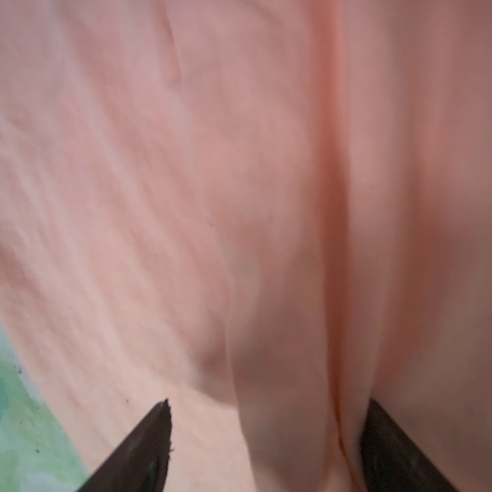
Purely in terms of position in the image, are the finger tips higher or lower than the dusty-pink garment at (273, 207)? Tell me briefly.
The finger tips are lower in the image.

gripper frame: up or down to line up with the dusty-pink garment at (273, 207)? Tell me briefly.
It's up in the gripper's frame.

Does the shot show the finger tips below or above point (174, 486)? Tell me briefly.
The finger tips appear above point (174, 486) in the shot.

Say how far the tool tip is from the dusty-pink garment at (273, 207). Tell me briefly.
Distance is 2.6 inches.

